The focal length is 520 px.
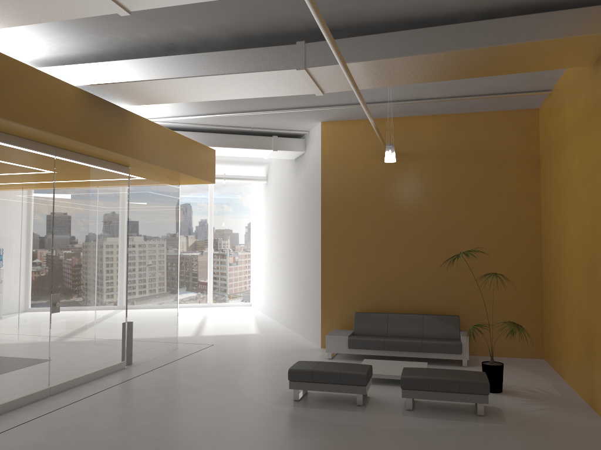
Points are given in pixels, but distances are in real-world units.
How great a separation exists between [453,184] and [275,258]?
6076 millimetres

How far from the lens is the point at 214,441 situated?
17.0ft

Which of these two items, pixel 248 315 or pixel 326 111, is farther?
pixel 248 315

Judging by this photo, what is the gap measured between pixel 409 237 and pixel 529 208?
85.6 inches

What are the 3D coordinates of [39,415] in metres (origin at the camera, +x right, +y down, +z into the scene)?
(-3.01, 2.20, 5.99)

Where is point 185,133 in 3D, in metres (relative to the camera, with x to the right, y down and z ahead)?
(-2.40, -1.92, 10.89)

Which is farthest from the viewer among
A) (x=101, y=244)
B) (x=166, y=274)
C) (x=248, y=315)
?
(x=248, y=315)

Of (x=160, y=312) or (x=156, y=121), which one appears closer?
(x=160, y=312)

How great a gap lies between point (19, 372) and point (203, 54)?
14.7ft

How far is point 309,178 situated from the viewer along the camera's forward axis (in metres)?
11.2

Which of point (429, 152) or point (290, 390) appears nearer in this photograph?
point (290, 390)

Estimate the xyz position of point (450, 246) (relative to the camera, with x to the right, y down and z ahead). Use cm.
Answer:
(279, 41, 969)

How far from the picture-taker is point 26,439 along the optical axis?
206 inches

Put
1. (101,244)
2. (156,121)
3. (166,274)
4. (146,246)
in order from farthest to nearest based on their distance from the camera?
(156,121) > (166,274) > (146,246) > (101,244)

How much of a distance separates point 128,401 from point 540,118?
8.11 m

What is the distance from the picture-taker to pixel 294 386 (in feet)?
21.6

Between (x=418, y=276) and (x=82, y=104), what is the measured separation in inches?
254

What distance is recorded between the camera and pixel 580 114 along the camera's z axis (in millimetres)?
6707

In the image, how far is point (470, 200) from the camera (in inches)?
380

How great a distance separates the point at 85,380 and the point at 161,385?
3.75 ft

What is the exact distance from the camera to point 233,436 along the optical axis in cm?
534

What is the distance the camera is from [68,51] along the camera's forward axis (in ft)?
22.3

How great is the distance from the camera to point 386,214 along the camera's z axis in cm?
1003
